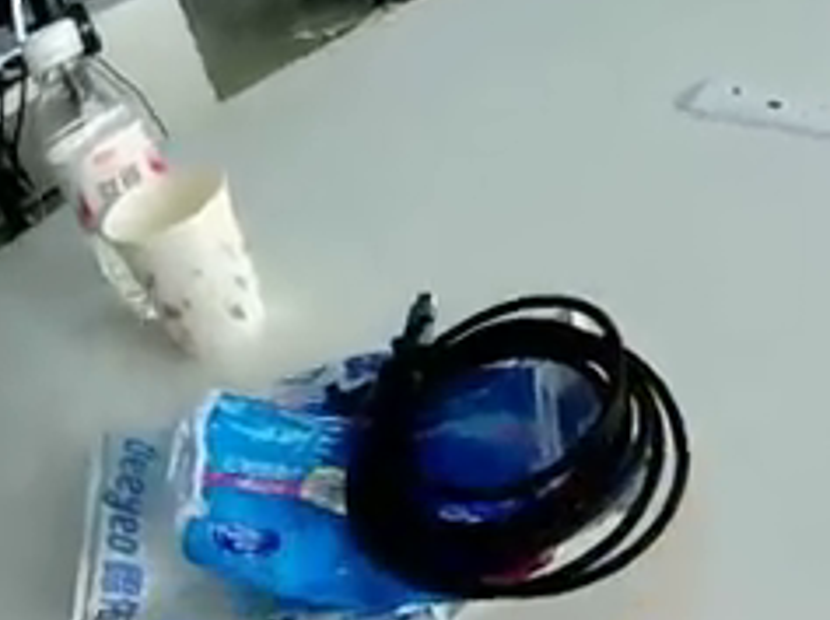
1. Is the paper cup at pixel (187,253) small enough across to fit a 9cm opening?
yes
